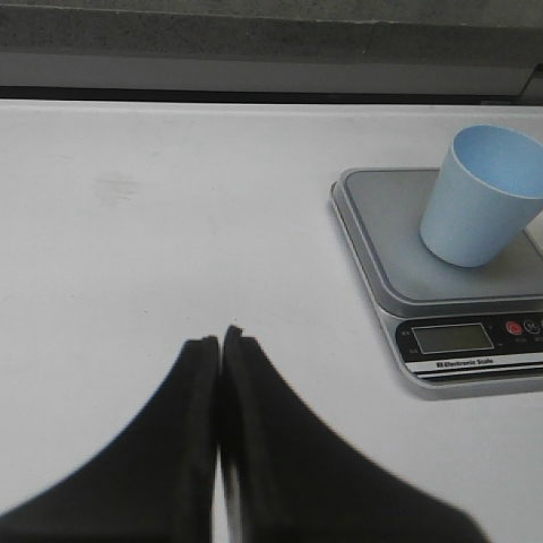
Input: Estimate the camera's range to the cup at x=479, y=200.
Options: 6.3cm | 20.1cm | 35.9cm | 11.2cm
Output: 35.9cm
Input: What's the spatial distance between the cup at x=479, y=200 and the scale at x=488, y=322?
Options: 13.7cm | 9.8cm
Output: 9.8cm
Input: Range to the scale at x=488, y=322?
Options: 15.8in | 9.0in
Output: 15.8in
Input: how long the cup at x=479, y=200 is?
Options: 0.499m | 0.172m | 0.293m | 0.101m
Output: 0.101m
